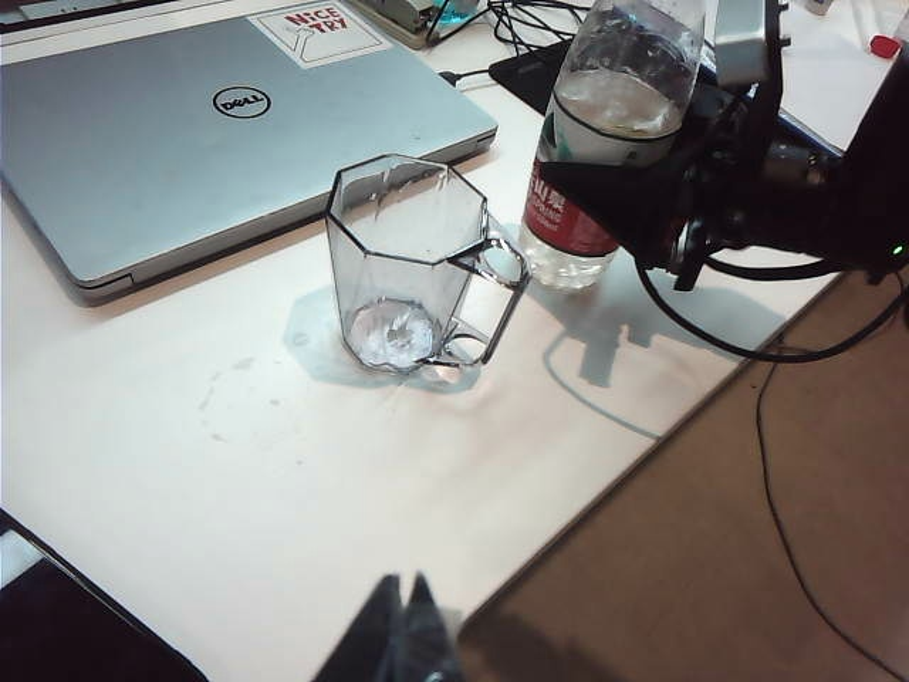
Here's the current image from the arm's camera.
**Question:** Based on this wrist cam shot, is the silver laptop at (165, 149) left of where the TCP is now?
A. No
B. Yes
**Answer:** B.

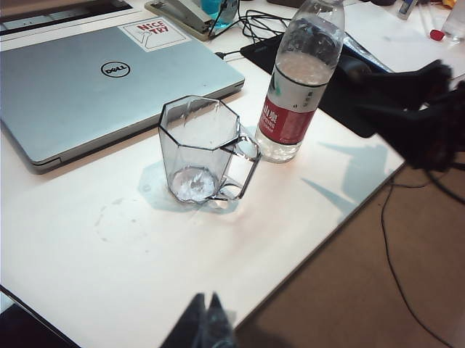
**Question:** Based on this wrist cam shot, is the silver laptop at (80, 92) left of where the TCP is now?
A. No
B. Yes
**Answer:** B.

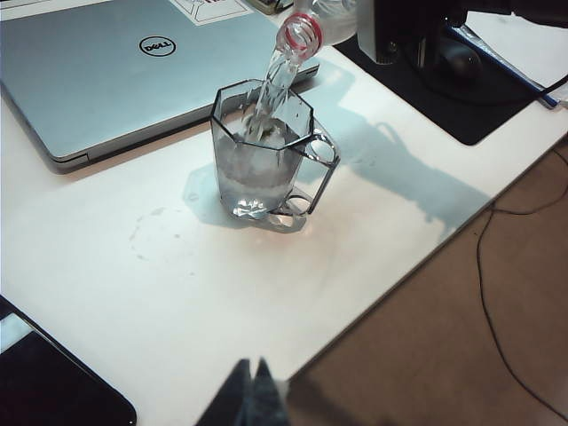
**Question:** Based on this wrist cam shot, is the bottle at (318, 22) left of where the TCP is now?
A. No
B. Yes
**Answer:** A.

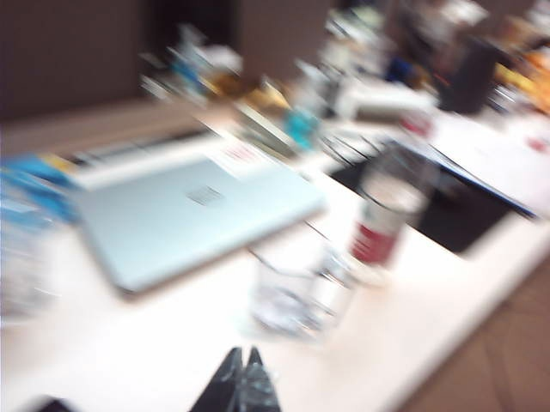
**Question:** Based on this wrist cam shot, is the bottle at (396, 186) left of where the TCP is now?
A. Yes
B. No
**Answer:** B.

